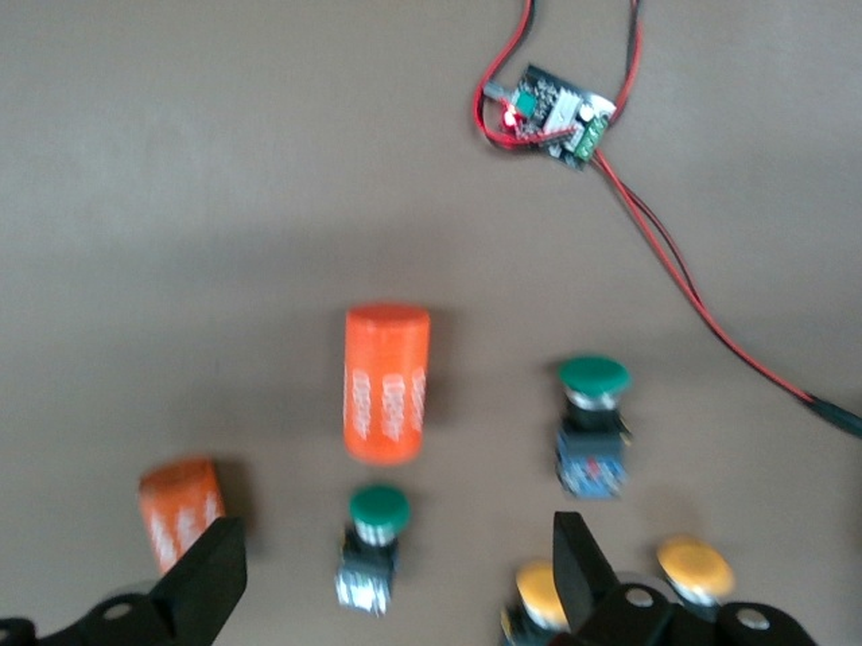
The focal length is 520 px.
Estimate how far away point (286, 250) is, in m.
0.306
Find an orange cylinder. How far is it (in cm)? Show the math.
Position in the image: (387, 333)
Endpoints: (384, 465), (388, 303)
Span in the image = sqrt((388 - 384)^2 + (465 - 303)^2) = 162 px
Actual span: about 9.1 cm
Distance = focal length * actual span / span in the image = 520 * 9.1 / 162 = 29.2 cm
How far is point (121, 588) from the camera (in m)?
0.392
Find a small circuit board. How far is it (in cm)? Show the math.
Position in the image: (546, 104)
Endpoints: (511, 94), (600, 138)
Span in the image = sqrt((600 - 511)^2 + (138 - 94)^2) = 99 px
Actual span: about 5.0 cm
Distance = focal length * actual span / span in the image = 520 * 5.0 / 99 = 26.3 cm
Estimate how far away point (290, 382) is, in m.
0.331
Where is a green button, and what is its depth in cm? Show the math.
Position in the image: (594, 376)
Endpoints: (559, 376), (629, 376)
Span in the image = 629 - 559 = 70 px
Actual span: about 3.8 cm
Distance = focal length * actual span / span in the image = 520 * 3.8 / 70 = 28.2 cm
